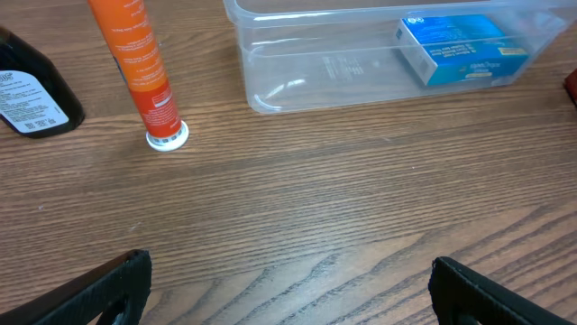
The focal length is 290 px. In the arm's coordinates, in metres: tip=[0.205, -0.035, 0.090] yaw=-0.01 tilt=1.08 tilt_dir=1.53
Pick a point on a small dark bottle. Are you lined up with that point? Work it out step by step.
Small dark bottle: pixel (41, 107)
Where the gripper would land if lowered straight down: (276, 315)
Gap right in the picture ≈ -0.188 m
Gap up in the picture ≈ 0.134 m
Picture right, in the arm's axes = (cos(yaw), sin(yaw)) = (cos(-0.01), sin(-0.01)) = (1.000, -0.010)
Picture up, in the arm's axes = (-sin(yaw), cos(yaw)) = (0.010, 1.000)
Move = gap right · picture right + gap up · picture up = -0.188 · (1.000, -0.010) + 0.134 · (0.010, 1.000) = (-0.187, 0.136) m
Target = tip + move = (0.205, -0.035) + (-0.187, 0.136) = (0.018, 0.101) m
Length of the move = √((-0.187)² + 0.136²) = 0.231 m
Lined up (within 0.02 m)? 0.231 ≥ 0.02, so no
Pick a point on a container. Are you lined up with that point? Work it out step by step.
Container: pixel (323, 52)
Where the gripper would land if lowered straight down: (276, 315)
Gap right in the picture ≈ 0.026 m
Gap up in the picture ≈ 0.167 m
Picture right, in the arm's axes = (cos(yaw), sin(yaw)) = (cos(-0.01), sin(-0.01)) = (1.000, -0.010)
Picture up, in the arm's axes = (-sin(yaw), cos(yaw)) = (0.010, 1.000)
Move = gap right · picture right + gap up · picture up = 0.026 · (1.000, -0.010) + 0.167 · (0.010, 1.000) = (0.028, 0.167) m
Target = tip + move = (0.205, -0.035) + (0.028, 0.167) = (0.233, 0.132) m
Length of the move = √(0.028² + 0.167²) = 0.169 m
Lined up (within 0.02 m)? 0.169 ≥ 0.02, so no
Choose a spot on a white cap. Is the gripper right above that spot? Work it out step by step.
White cap: pixel (169, 143)
Where the gripper would land if lowered straight down: (276, 315)
Gap right in the picture ≈ -0.093 m
Gap up in the picture ≈ 0.122 m
Picture right, in the arm's axes = (cos(yaw), sin(yaw)) = (cos(-0.01), sin(-0.01)) = (1.000, -0.010)
Picture up, in the arm's axes = (-sin(yaw), cos(yaw)) = (0.010, 1.000)
Move = gap right · picture right + gap up · picture up = -0.093 · (1.000, -0.010) + 0.122 · (0.010, 1.000) = (-0.092, 0.123) m
Target = tip + move = (0.205, -0.035) + (-0.092, 0.123) = (0.113, 0.088) m
Length of the move = √((-0.092)² + 0.123²) = 0.154 m
Lined up (within 0.02 m)? 0.154 ≥ 0.02, so no
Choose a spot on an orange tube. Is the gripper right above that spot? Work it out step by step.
Orange tube: pixel (121, 14)
Where the gripper would land if lowered straight down: (276, 315)
Gap right in the picture ≈ -0.092 m
Gap up in the picture ≈ 0.125 m
Picture right, in the arm's axes = (cos(yaw), sin(yaw)) = (cos(-0.01), sin(-0.01)) = (1.000, -0.010)
Picture up, in the arm's axes = (-sin(yaw), cos(yaw)) = (0.010, 1.000)
Move = gap right · picture right + gap up · picture up = -0.092 · (1.000, -0.010) + 0.125 · (0.010, 1.000) = (-0.091, 0.126) m
Target = tip + move = (0.205, -0.035) + (-0.091, 0.126) = (0.114, 0.091) m
Length of the move = √((-0.091)² + 0.126²) = 0.155 m
Lined up (within 0.02 m)? 0.155 ≥ 0.02, so no
